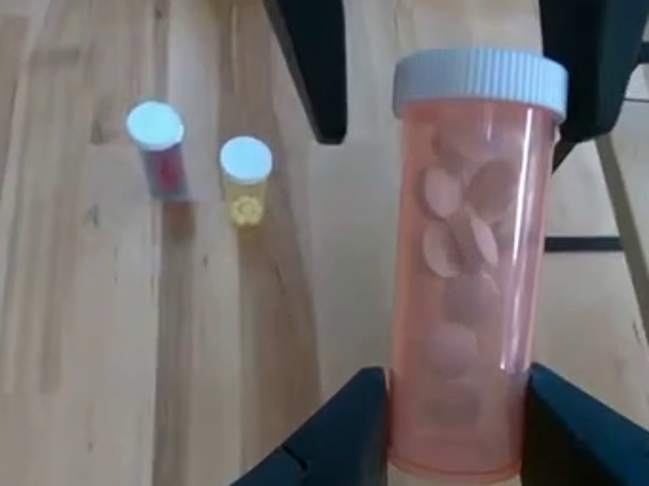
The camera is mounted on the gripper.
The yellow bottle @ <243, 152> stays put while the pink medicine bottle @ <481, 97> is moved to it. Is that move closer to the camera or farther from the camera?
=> farther
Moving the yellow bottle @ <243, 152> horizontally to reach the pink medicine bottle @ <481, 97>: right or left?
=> right
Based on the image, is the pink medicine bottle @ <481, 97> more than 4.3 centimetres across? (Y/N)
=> N
